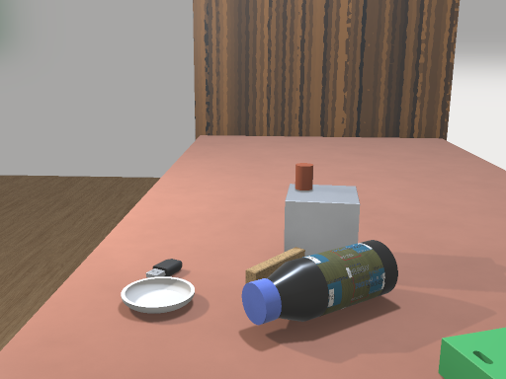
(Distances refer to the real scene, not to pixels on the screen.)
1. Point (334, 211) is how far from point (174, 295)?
0.155 m
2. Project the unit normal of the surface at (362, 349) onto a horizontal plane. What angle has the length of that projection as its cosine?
90°
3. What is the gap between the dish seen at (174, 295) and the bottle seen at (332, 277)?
0.048 m
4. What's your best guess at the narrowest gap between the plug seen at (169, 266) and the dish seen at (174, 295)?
0.011 m
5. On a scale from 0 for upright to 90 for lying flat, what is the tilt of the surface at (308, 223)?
0°
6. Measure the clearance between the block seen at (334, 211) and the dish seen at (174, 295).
0.094 m
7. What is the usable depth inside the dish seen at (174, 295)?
0.008 m
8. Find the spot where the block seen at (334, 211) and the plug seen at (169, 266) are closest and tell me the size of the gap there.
0.092 m
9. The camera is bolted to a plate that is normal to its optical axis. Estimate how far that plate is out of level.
76°
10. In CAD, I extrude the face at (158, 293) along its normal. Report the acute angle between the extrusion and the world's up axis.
2°
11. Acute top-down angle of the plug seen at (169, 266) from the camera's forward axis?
29°
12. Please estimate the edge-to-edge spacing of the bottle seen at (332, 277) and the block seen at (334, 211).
0.019 m
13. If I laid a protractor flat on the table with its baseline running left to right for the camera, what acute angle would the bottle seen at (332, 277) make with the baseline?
34°
